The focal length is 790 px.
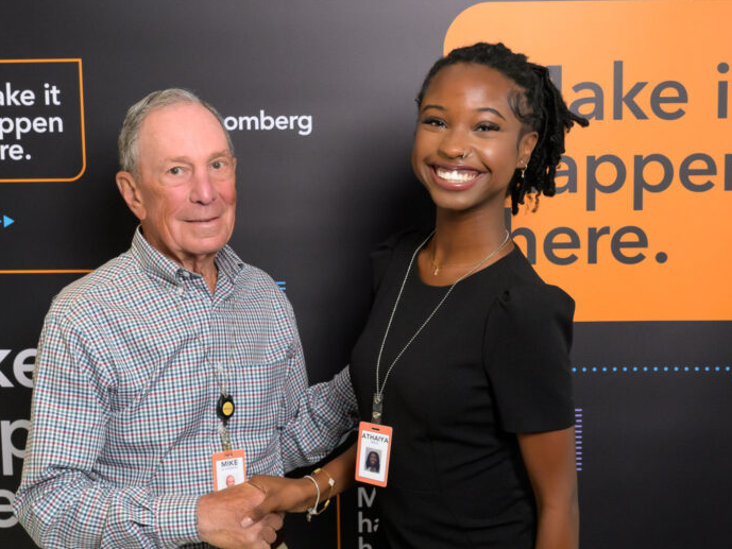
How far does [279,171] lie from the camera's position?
1.94 m

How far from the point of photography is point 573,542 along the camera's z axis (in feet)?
4.17

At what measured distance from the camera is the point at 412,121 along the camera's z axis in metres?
1.92

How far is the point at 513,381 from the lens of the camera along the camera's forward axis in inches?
47.8

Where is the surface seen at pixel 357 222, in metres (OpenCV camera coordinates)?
(-0.02, -0.13, 1.96)

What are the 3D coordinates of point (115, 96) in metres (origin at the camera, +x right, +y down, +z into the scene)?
(-0.61, -0.43, 1.90)

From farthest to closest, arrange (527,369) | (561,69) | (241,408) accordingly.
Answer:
(561,69) > (241,408) > (527,369)

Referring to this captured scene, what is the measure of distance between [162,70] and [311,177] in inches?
17.4

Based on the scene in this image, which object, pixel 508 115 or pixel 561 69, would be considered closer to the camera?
pixel 508 115

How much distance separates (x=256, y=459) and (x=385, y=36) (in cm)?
105

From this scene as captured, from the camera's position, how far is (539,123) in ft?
4.50

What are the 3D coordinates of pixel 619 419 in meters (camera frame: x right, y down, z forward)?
(0.64, 0.37, 1.98)

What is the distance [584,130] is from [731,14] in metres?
0.43

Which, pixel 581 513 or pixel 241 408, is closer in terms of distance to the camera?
pixel 241 408

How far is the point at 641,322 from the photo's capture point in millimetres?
1949

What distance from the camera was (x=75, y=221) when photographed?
6.37ft

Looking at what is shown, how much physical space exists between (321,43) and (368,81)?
0.47 feet

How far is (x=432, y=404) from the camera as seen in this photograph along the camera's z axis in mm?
1279

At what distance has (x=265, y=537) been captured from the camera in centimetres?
138

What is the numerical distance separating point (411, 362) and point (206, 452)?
0.41 m

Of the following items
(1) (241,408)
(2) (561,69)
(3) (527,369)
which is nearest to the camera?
(3) (527,369)

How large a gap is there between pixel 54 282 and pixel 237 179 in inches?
20.7

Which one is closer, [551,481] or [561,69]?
[551,481]
